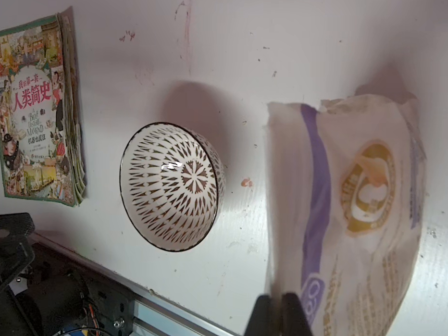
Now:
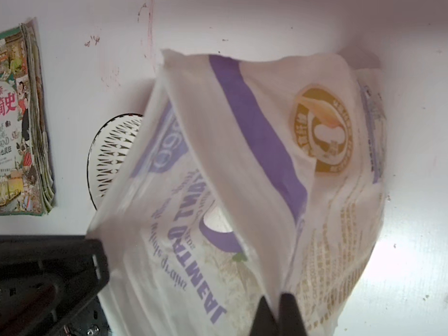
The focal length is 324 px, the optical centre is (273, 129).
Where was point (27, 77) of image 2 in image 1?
[62, 68]
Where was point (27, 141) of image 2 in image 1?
[60, 131]
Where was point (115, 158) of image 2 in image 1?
[147, 162]
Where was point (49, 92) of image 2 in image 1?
[83, 84]
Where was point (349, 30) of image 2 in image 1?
[405, 50]
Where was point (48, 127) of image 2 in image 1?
[81, 119]
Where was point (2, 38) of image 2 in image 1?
[39, 26]
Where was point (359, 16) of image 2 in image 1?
[418, 35]
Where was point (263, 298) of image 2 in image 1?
on the gripper
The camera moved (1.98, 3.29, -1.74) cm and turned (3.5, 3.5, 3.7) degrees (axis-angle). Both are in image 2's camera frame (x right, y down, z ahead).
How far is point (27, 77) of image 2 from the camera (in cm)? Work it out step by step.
Match in image 1: (62, 68)
Lens distortion: small
Without the rotation = (62, 68) rotated by (-3.5, -3.5, -3.7) degrees = (32, 101)
Disparity in y = 101 - 77 = 24 px
Pixels from centre = 101 - 129 = -28 px
Depth = (focal length × move down - pixels from centre × move ahead) / disparity = (324 × 3.29 - (-28) × (-1.74)) / 24 = (1065.96 - 48.72) / 24 = 1017.24 / 24 = 42.4 cm
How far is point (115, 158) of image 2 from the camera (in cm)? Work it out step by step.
Match in image 1: (147, 162)
Lens distortion: small
Without the rotation = (147, 162) rotated by (-3.5, -3.5, -3.7) degrees = (126, 192)
Disparity in y = 192 - 158 = 34 px
Pixels from centre = 192 - 129 = 63 px
Depth = (focal length × move down - pixels from centre × move ahead) / disparity = (324 × 3.29 - 63 × (-1.74)) / 34 = (1065.96 - (-109.62)) / 34 = 1175.58 / 34 = 34.6 cm
